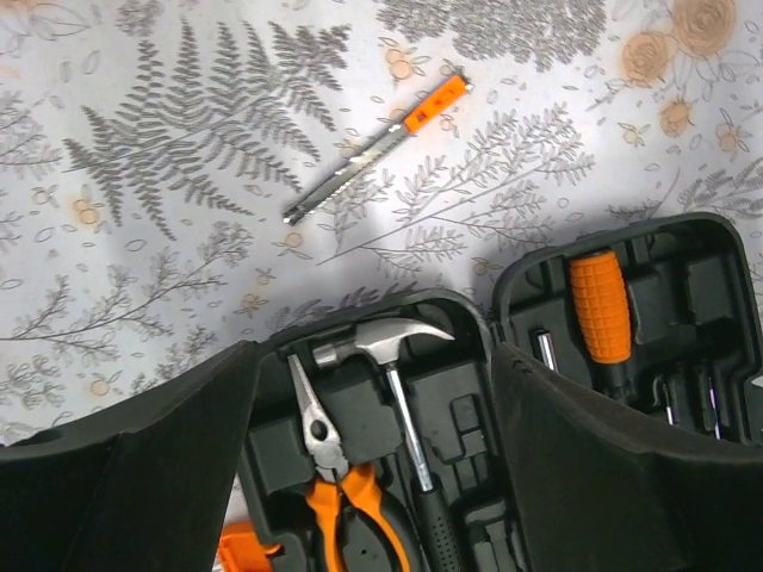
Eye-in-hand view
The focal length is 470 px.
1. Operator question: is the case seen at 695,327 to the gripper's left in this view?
no
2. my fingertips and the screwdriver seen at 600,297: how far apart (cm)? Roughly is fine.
16 cm from the fingertips.
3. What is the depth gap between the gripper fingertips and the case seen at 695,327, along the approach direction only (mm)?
About 79 mm along the axis.
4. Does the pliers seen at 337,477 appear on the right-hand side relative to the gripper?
no
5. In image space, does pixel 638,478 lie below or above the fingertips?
Pixel 638,478 appears below the fingertips in the photo.
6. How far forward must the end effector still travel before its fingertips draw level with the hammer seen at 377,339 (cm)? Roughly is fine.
Something like 5 cm.
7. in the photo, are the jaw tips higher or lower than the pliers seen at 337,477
In the photo, the jaw tips appear higher than the pliers seen at 337,477.
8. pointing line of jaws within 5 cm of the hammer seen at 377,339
no
